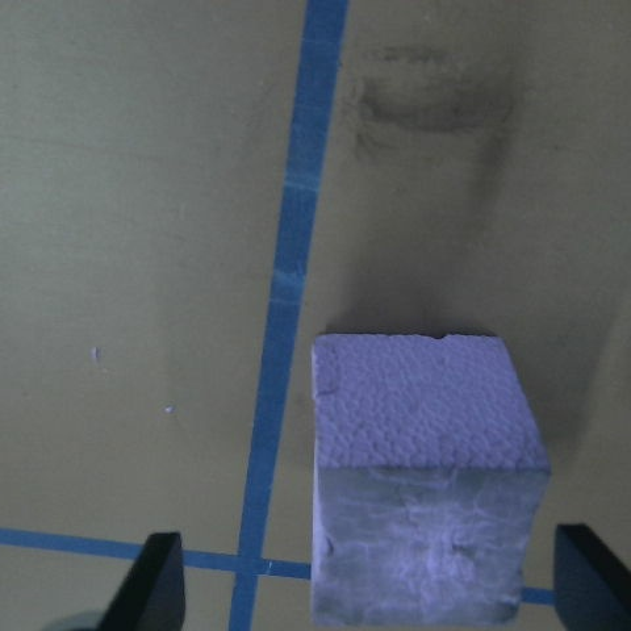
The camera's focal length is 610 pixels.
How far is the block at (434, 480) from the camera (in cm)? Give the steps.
Physical size: about 5.4 cm
Edges: (316, 480), (547, 480)
Size in the image = 547 - 316 = 231 px
Depth = focal length * physical size / size in the image = 610 * 5.4 / 231 = 14.3 cm
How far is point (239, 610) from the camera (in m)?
0.267
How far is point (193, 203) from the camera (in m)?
0.171
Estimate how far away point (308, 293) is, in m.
0.185
